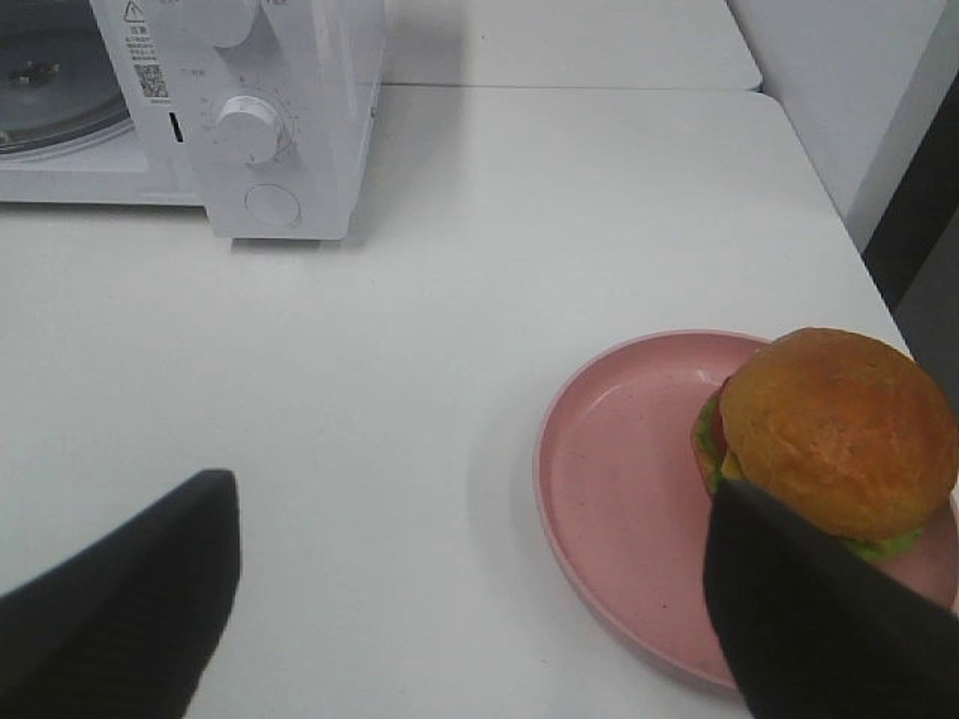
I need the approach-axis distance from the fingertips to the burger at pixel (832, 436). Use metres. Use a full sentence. The remaining forward travel before the fingers are even with the burger at pixel (832, 436) is 0.182 m.
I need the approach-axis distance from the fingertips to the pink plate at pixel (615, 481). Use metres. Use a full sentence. The remaining forward travel before the fingers are even with the pink plate at pixel (615, 481) is 0.240 m.
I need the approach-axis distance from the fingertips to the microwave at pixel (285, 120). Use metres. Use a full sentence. The remaining forward travel before the fingers are even with the microwave at pixel (285, 120) is 0.365 m.
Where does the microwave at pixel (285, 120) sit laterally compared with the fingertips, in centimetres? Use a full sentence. To be in line with the microwave at pixel (285, 120), the fingertips should slide 10.8 cm to the left.
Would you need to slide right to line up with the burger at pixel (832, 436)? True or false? true
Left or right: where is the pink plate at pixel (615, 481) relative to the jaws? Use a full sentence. In this image, the pink plate at pixel (615, 481) sits on the gripper's right.
